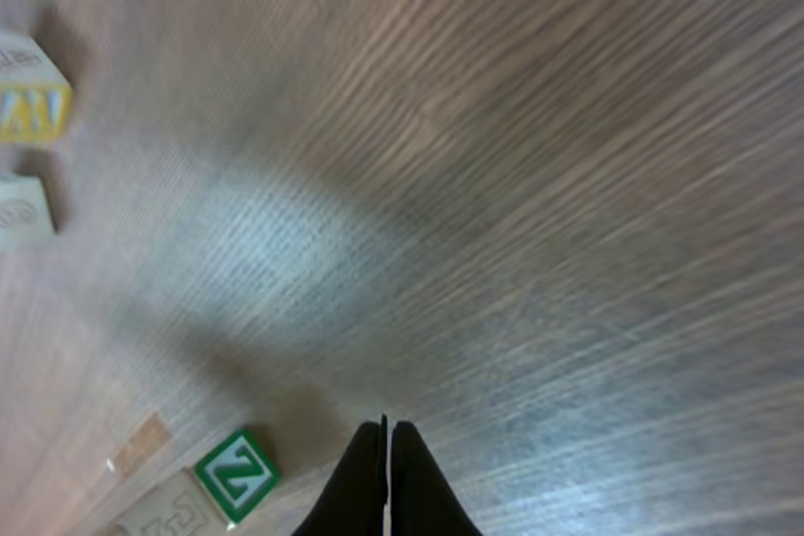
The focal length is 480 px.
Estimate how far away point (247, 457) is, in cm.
20.7
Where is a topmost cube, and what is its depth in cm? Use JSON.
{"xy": [3, 84], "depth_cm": 17.9}
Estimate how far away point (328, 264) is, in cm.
16.3
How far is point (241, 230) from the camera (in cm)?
17.7
